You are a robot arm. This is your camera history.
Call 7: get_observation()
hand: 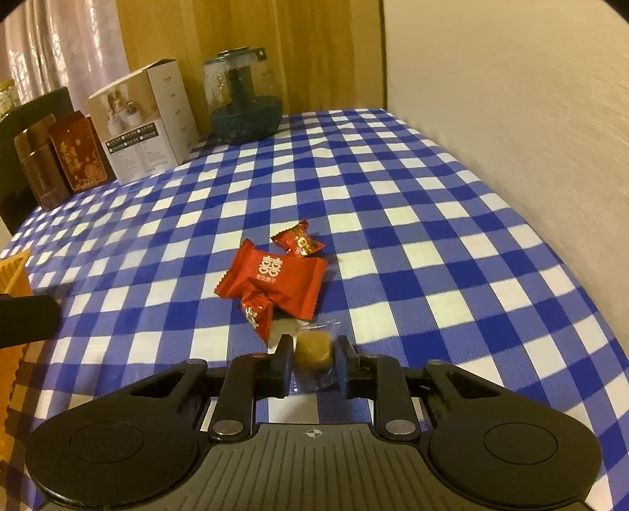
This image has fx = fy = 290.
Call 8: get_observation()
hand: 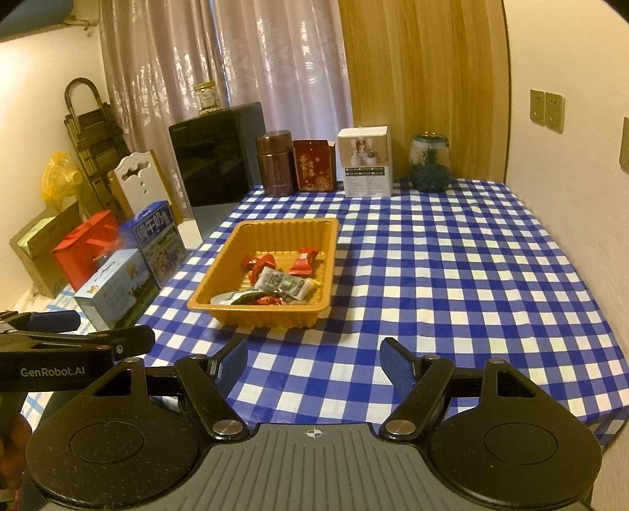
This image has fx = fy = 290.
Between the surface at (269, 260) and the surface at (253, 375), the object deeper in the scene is the surface at (269, 260).
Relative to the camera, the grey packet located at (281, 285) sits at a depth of 486 mm.
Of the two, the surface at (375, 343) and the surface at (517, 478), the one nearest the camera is the surface at (517, 478).
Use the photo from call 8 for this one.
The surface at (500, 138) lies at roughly 720 mm from the camera.
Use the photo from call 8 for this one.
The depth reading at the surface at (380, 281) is 506 mm.
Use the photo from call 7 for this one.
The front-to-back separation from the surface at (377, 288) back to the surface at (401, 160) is 143 mm.
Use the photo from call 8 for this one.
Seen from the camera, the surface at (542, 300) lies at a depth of 395 mm.
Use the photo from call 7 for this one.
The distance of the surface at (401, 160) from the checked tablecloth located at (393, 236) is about 160 mm.
